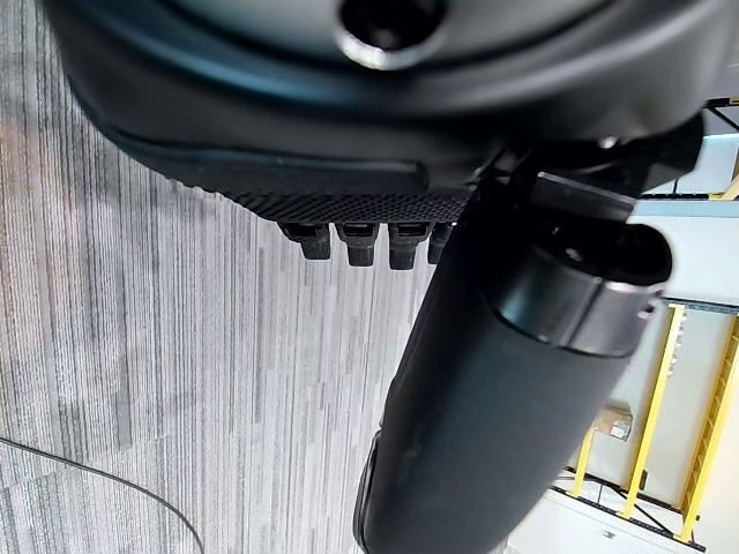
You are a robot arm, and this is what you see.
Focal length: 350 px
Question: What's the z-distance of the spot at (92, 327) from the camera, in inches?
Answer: roughly 22.4 in

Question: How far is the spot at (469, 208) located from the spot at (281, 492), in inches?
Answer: roughly 44.5 in

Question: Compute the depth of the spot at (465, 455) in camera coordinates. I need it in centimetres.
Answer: roughly 6.9 cm

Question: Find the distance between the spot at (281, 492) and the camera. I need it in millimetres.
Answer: roughly 988 mm

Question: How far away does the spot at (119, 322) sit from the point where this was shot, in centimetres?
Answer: roughly 59.9 cm

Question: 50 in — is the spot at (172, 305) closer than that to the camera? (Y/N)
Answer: Y

